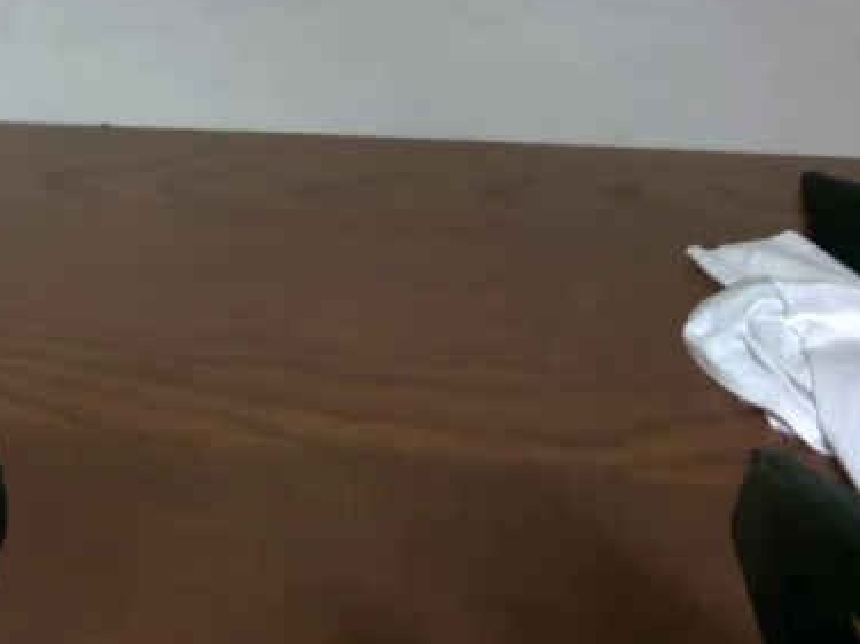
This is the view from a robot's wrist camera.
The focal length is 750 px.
fingertips to the white garment at [822, 342], forward component along the approach axis only, in centimeters? Round it.

~23cm.

How far sideways must you move the gripper to be aligned with the white garment at [822, 342], in centimeters? Round it.

Right: 22cm.

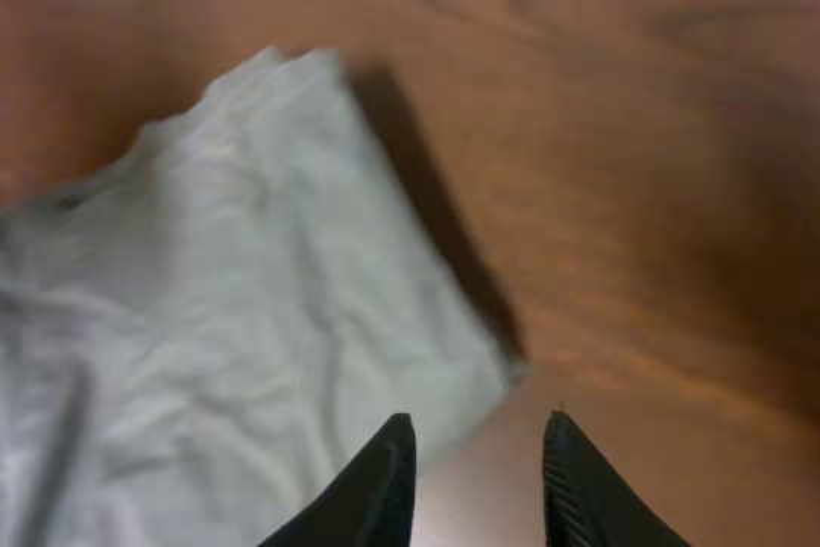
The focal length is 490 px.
fingertips to the white garment at [236, 316], forward component along the approach axis only, in centimeters? Round it.

~16cm.

How far sideways must you move the gripper to be aligned with the white garment at [236, 316], in centimeters? Round it.

Left: 13cm.

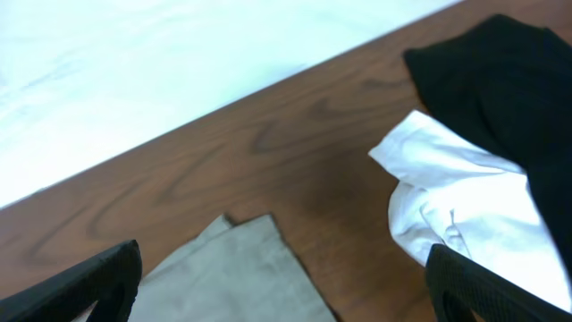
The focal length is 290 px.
fingertips to the black garment at [492, 75], forward component along the approach axis only, in centimeters? Round it.

~26cm.

How far sideways must you move the gripper to be aligned with the black garment at [492, 75], in centimeters? Round it.

Right: 23cm.

